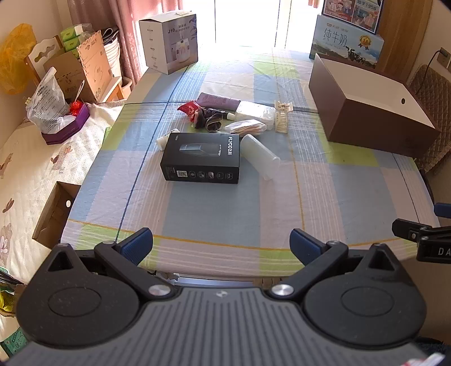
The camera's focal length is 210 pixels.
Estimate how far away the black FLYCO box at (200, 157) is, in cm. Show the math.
Real span ≈ 12.6 cm
Opposite edges: (162, 155), (239, 159)
Span in the image = √((239 - 162)² + (159 - 155)²) = 77 px
Depth = focal length × real span / span in the image = 210 × 12.6 / 77 = 34.4 cm
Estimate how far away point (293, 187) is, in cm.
35.5
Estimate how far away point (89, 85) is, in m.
0.955
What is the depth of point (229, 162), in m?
0.330
